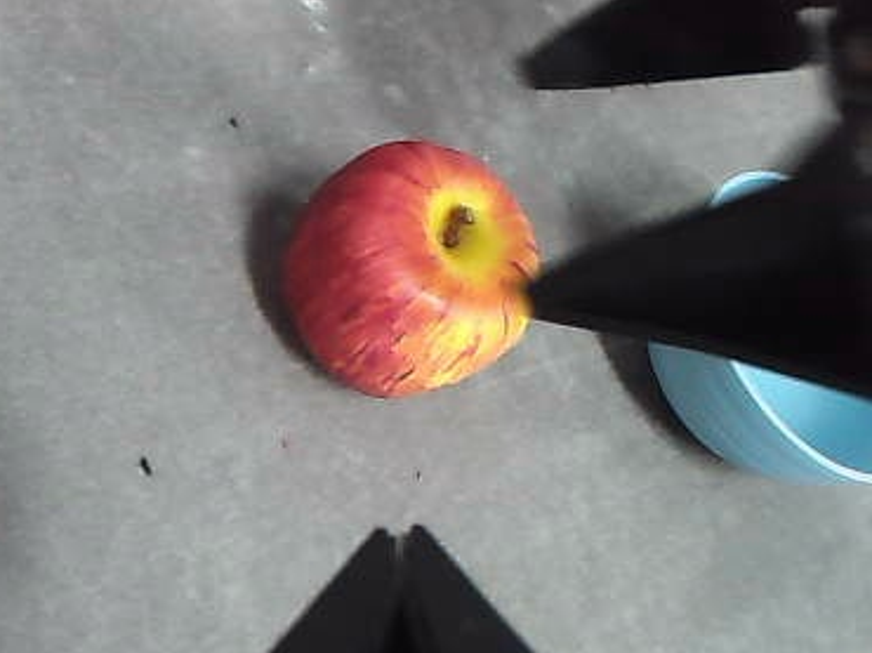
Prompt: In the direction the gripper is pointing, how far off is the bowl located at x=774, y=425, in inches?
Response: 8.0

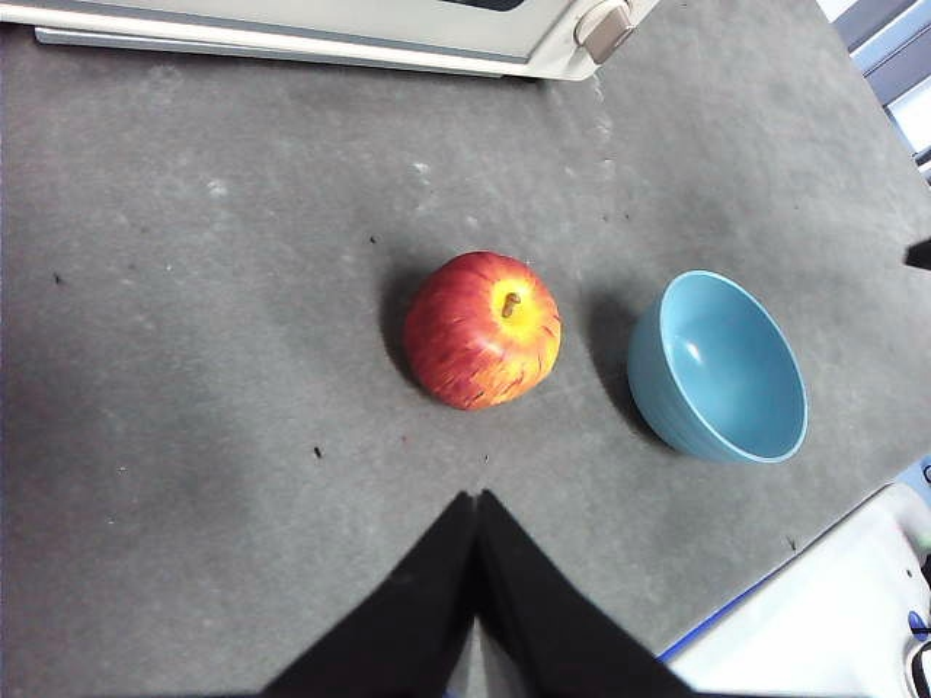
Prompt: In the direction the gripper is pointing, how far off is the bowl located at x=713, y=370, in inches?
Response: 12.4

